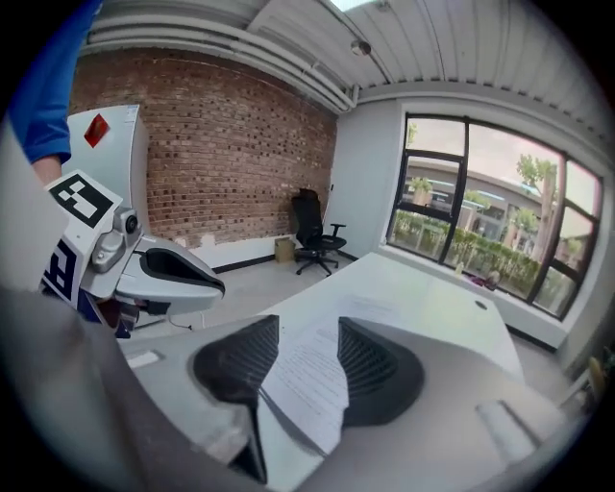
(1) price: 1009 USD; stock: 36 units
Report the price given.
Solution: 1009 USD
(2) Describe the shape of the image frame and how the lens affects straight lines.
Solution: The view is roughly circular with dark corners, and straight lines look curved as through a fisheye lens.
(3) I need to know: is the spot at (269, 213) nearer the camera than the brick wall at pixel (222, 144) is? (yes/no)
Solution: No.
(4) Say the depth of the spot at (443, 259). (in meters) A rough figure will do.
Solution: 1.6 m.
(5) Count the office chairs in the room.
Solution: One
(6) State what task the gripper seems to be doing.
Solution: Picking up or handling printed paper
